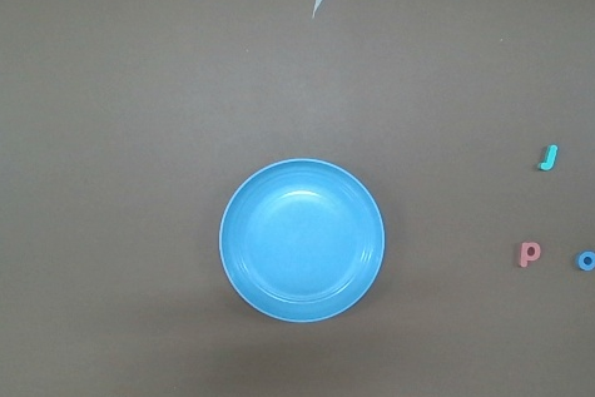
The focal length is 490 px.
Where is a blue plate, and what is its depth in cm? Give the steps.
Position in the image: (302, 239)
Edges: (219, 241), (385, 241)
Apparent span = 385 - 219 = 166 px
Real span: about 19.8 cm
Distance from the camera = focal length * real span / apparent span = 490 * 19.8 / 166 = 58.4 cm
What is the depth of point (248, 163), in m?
0.593
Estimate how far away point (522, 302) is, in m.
0.624
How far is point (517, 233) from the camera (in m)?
0.614
